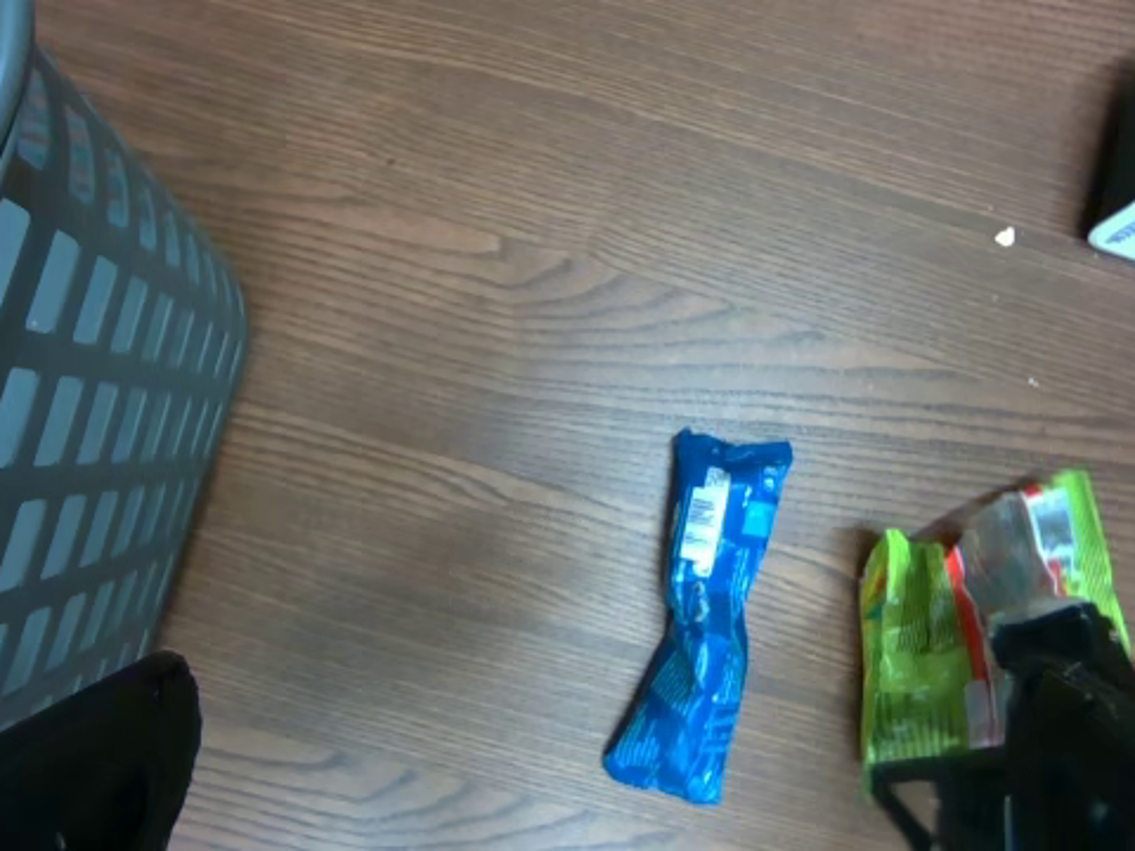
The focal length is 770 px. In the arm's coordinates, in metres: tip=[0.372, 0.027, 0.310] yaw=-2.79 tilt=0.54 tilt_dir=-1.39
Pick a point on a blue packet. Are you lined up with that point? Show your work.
Blue packet: at (670, 745)
Going straight down, the gripper lands at: (528, 532)
Gap right in the picture: about 0.072 m
Gap up in the picture: about -0.103 m
Picture right, in the arm's axes = (cos(yaw), sin(yaw)) = (cos(-2.79), sin(-2.79)) = (-0.939, -0.344)
Picture up, in the arm's axes = (-sin(yaw), cos(yaw)) = (0.344, -0.939)
Move = gap right * picture right + gap up * picture up = 0.072 * (-0.939, -0.344) + (-0.103) * (0.344, -0.939) = (-0.103, 0.072) m
Target = tip + move = (0.372, 0.027) + (-0.103, 0.072) = (0.269, 0.099) m
Distance to move = sqrt((-0.103)^2 + 0.072^2) = 0.126 m
Lined up (within 0.02 m)? 0.126 >= 0.02, so no
